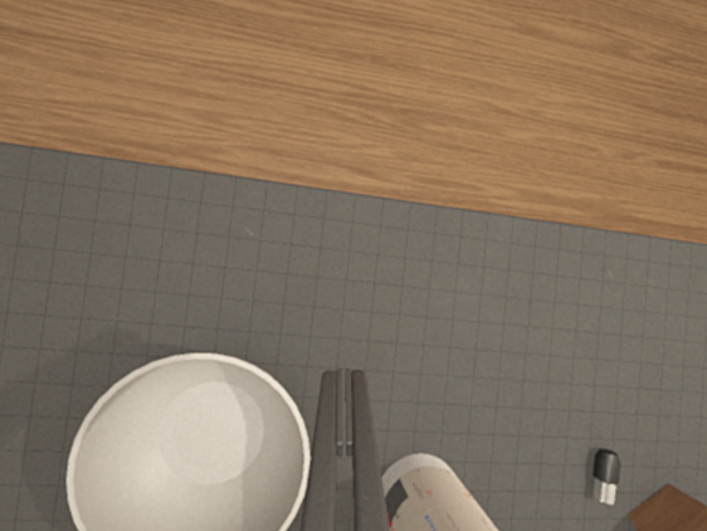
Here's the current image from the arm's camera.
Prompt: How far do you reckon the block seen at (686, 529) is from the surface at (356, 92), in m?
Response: 1.023 m

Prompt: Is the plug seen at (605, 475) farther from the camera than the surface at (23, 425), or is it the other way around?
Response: The plug seen at (605, 475)

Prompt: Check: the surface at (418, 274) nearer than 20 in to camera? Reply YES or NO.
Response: YES

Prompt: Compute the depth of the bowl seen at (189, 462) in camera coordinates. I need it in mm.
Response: 212 mm

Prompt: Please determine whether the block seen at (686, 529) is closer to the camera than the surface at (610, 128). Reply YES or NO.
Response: YES

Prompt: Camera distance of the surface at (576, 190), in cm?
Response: 108.8 cm

